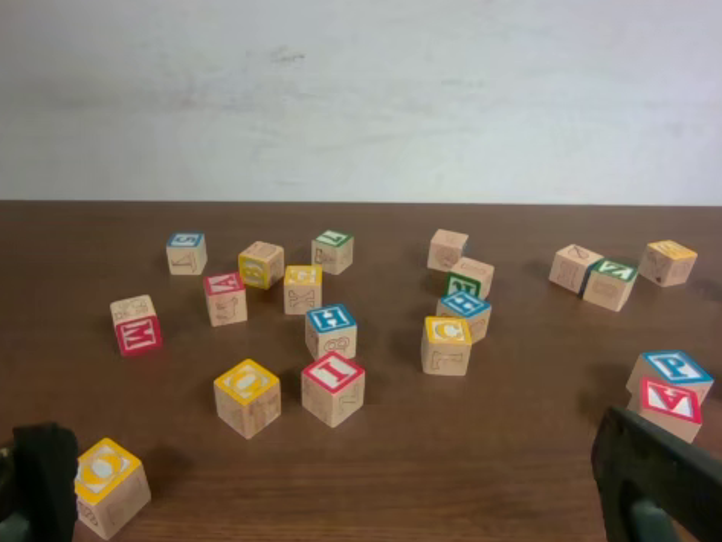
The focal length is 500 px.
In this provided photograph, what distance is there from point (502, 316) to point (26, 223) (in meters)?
0.544

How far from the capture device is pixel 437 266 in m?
0.494

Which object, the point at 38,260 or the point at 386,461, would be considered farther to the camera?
the point at 38,260

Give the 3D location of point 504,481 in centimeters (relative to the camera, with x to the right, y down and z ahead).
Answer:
(8.2, 12.2, 29.2)

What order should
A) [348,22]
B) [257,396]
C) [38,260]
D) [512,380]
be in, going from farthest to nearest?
1. [348,22]
2. [38,260]
3. [512,380]
4. [257,396]

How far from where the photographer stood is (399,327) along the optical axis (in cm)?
41.2

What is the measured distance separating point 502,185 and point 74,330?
0.508 metres

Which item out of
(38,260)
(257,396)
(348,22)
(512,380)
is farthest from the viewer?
(348,22)

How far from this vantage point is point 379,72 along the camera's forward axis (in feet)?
1.838

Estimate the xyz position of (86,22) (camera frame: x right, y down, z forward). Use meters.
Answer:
(-0.300, -0.272, 0.513)

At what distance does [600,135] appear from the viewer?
61.3 centimetres

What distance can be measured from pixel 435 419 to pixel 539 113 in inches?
16.43

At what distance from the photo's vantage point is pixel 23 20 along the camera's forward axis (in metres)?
0.509

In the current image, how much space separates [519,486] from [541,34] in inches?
18.53

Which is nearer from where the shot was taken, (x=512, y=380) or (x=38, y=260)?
(x=512, y=380)

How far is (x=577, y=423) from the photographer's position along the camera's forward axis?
334 mm

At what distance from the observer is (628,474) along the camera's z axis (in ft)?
0.281

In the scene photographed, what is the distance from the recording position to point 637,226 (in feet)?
1.977

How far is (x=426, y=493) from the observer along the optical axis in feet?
0.923

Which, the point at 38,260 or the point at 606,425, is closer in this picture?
the point at 606,425

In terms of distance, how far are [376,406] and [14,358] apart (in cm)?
27.8

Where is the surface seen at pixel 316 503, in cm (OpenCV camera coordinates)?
(-2.5, 12.8, 27.1)

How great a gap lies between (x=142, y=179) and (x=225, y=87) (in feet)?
0.531
